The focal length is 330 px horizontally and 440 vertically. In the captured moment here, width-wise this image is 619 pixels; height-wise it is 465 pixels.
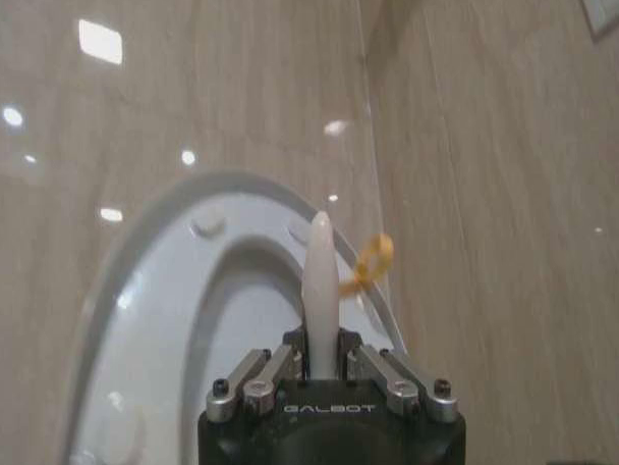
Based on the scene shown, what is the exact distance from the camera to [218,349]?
39.6 centimetres

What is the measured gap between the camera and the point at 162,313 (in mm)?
344

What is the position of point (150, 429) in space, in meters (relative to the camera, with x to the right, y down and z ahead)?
(-0.143, 0.133, 0.293)

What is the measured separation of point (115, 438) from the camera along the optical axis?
0.277 meters

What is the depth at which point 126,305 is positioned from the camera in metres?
0.331

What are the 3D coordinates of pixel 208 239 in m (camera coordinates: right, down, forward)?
(-0.125, 0.007, 0.405)

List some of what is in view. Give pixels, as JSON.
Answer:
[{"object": "handle", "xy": [363, 275]}]

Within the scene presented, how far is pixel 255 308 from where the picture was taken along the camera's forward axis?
0.440m

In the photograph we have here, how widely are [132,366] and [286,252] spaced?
8.29 inches

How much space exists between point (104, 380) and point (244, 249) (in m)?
0.193

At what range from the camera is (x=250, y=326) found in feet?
1.409

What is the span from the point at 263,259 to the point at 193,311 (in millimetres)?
121

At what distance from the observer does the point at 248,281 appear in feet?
1.466

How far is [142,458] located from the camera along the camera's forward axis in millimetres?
281
